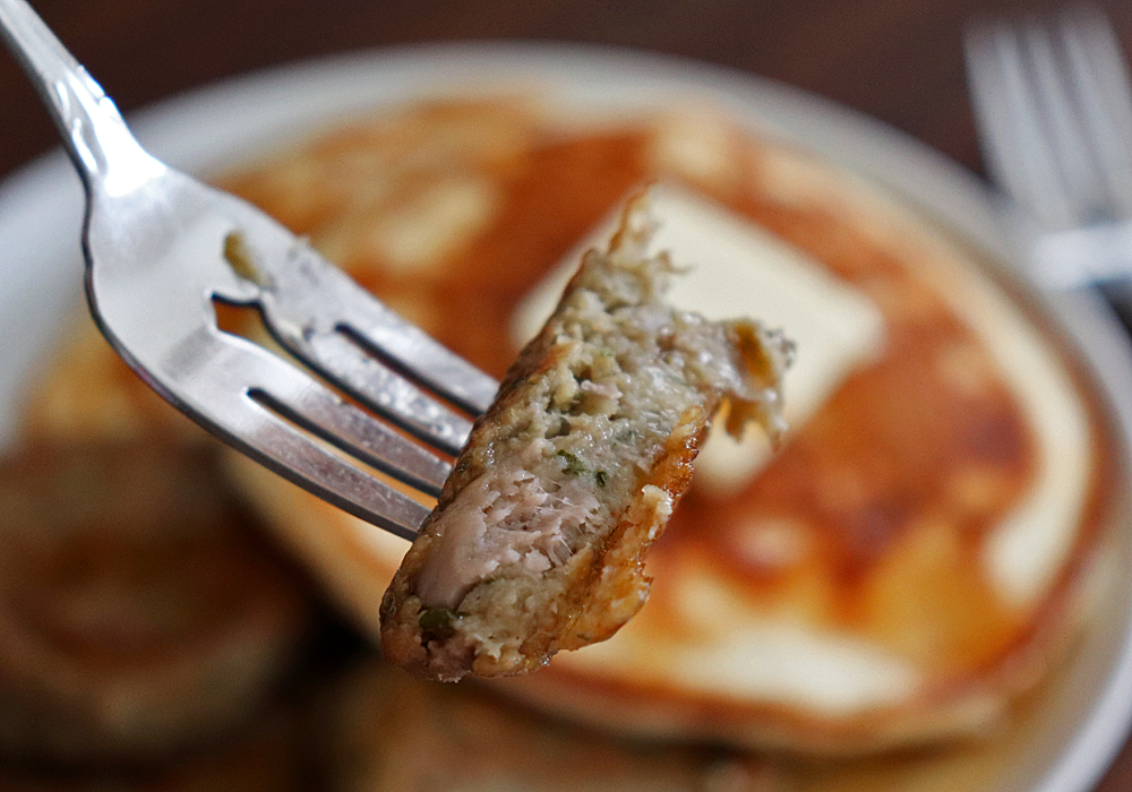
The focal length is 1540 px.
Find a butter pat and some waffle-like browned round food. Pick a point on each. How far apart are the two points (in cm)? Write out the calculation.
Butter pat: pixel (732, 293), depth ~ 18.8 cm
Waffle-like browned round food: pixel (802, 532), depth ~ 18.2 cm
Gap in the image plane ~ 3.0 cm
Depth gap = 18.8 - 18.2 = 0.6 cm
Distance = sqrt(gap in the image plane**2 + depth gap**2) = sqrt(3.0**2 + 0.6**2) = 3.1 cm
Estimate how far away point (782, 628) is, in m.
0.177
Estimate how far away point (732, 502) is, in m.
0.183
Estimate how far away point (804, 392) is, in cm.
18.6
